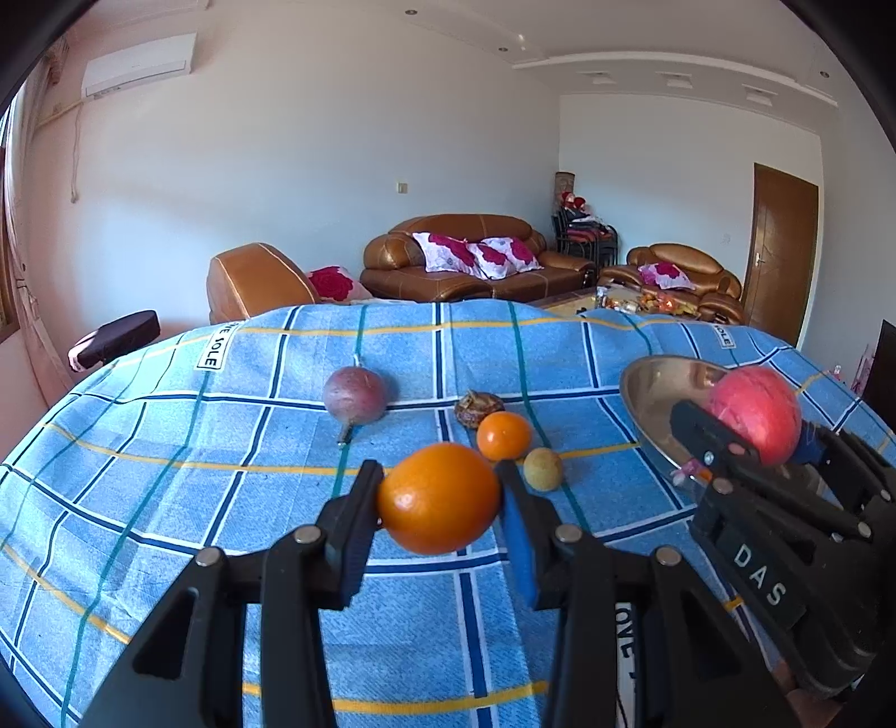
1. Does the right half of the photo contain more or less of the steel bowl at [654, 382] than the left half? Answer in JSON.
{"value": "more"}
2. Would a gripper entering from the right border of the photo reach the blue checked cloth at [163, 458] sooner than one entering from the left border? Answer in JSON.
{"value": "no"}
